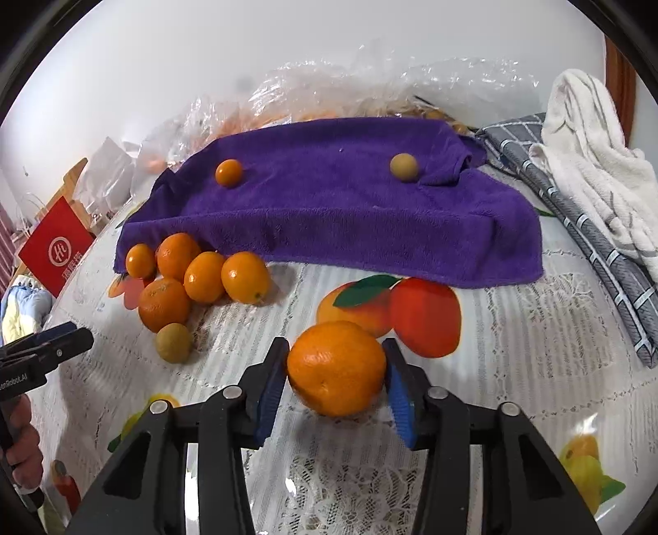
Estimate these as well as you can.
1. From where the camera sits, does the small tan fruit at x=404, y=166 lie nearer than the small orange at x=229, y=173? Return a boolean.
true
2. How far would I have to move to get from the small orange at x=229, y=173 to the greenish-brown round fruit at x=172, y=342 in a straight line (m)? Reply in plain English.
0.195 m or so.
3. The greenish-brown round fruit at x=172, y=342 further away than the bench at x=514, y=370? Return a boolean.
true
